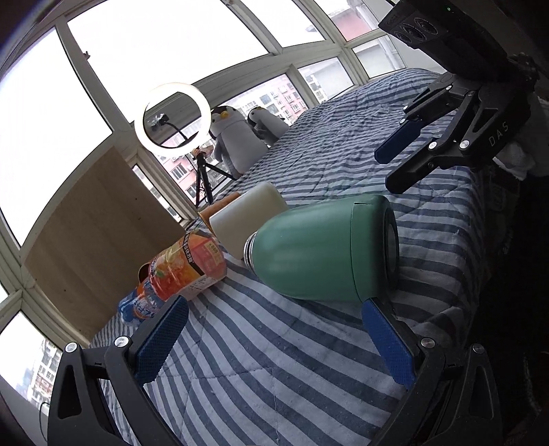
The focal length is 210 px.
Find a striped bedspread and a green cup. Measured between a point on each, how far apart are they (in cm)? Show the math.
Striped bedspread: pixel (260, 366), depth ~ 14.8 cm
Green cup: pixel (334, 249), depth ~ 11.9 cm
Difference across the image ~ 11.0 cm
Depth difference = 14.8 - 11.9 = 2.9 cm
Distance = sqrt(difference across the image**2 + depth difference**2) = sqrt(11.0**2 + 2.9**2) = 11.4 cm
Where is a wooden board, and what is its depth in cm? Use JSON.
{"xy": [109, 225], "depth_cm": 50.5}
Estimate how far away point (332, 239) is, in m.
0.121
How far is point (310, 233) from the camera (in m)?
0.132
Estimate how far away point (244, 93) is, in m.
0.831
